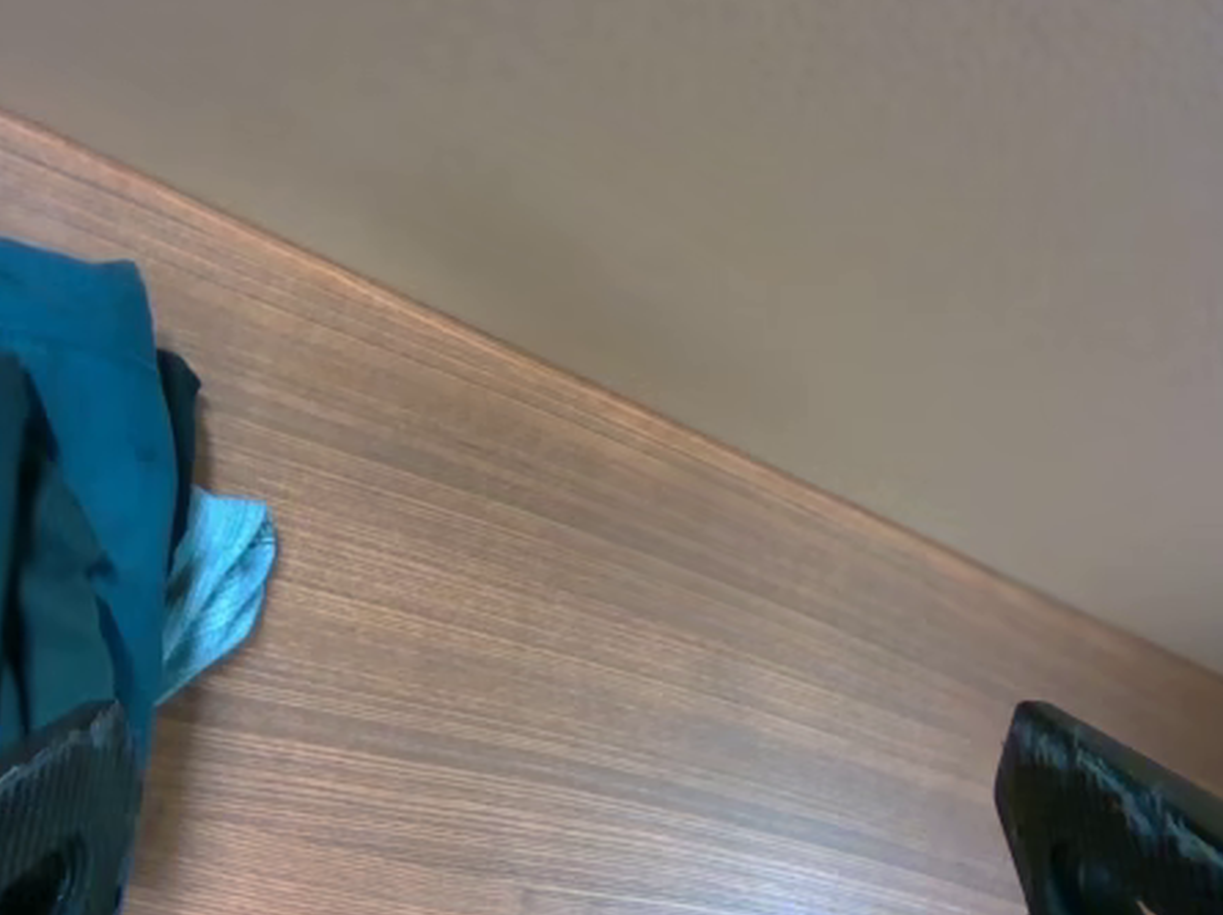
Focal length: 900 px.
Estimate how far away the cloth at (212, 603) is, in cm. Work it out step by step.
Physical size ≈ 7.4 cm
Edges: (192, 679), (240, 501)
Apparent size = sqrt((240 - 192)^2 + (679 - 501)^2) = 184 px
Depth = focal length * physical size / apparent size = 900 * 7.4 / 184 = 36.2 cm
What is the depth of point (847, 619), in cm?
58.5
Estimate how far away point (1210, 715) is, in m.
0.763
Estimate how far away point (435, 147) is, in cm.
40.2
